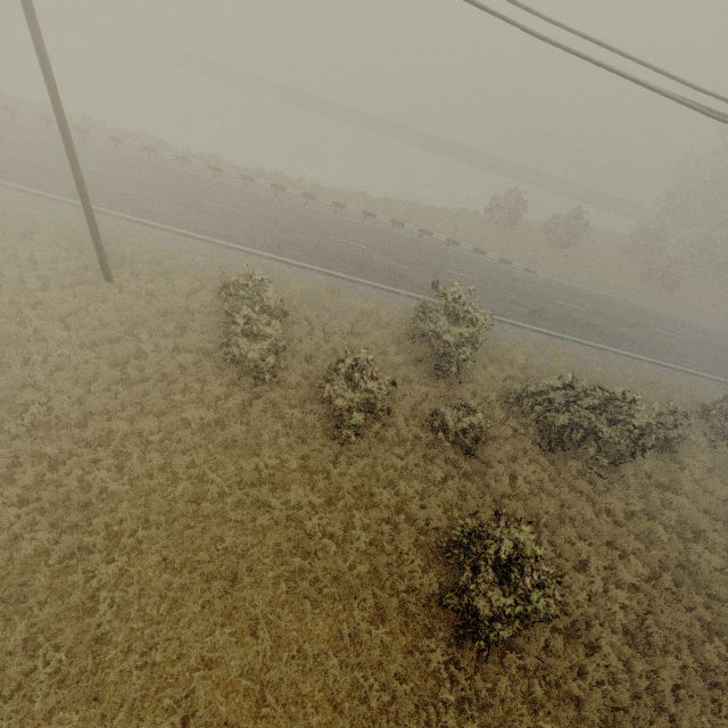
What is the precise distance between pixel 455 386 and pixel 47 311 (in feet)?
49.7

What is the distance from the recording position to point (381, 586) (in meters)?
9.55

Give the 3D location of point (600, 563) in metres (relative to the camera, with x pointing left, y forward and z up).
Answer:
(-7.13, 11.00, -6.03)

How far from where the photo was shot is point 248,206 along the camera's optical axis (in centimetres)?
2172

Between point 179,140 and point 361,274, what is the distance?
20974 millimetres

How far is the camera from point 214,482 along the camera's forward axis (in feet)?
33.8

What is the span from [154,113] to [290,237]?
903 inches

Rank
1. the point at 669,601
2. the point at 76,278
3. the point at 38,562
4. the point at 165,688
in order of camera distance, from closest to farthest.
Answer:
the point at 165,688, the point at 38,562, the point at 669,601, the point at 76,278

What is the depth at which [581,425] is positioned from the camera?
1368 cm

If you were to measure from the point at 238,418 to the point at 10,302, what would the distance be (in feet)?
30.3

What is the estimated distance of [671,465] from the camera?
50.3 ft

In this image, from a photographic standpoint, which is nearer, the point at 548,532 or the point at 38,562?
the point at 38,562

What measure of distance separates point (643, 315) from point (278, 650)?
1148 inches

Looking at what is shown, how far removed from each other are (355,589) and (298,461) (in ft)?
12.5

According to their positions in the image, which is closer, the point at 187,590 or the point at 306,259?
the point at 187,590

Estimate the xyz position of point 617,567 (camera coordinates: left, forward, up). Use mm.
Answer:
(-7953, 11438, -6380)

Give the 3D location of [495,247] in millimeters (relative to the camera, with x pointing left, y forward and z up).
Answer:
(-9740, 26984, 8643)

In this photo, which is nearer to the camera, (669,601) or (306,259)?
(669,601)

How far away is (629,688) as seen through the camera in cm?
930

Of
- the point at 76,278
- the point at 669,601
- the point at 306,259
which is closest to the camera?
the point at 669,601

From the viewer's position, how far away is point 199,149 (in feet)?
92.2
